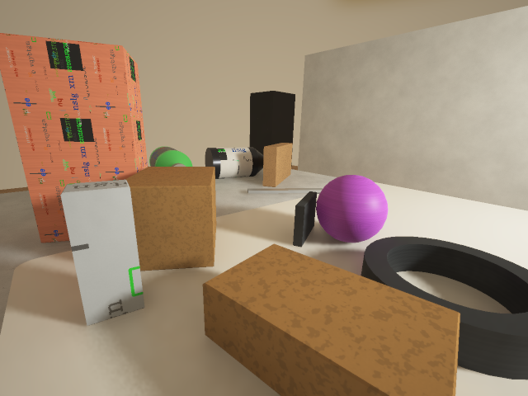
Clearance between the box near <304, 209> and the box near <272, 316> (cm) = 6.6
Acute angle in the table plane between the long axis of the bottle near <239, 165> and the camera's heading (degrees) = 63
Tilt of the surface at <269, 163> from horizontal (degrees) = 90
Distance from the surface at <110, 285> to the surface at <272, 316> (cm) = 9.6
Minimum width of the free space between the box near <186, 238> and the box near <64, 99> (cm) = 0.4
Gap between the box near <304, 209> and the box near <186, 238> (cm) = 7.3
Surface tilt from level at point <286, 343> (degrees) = 90
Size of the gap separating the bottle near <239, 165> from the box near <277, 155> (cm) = 1.2
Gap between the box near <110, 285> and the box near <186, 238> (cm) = 2.2
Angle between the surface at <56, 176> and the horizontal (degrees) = 90
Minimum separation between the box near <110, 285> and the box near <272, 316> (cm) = 4.6
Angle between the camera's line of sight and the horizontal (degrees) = 16
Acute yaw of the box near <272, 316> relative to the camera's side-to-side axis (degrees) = 39
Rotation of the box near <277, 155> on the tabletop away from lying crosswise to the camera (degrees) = 73
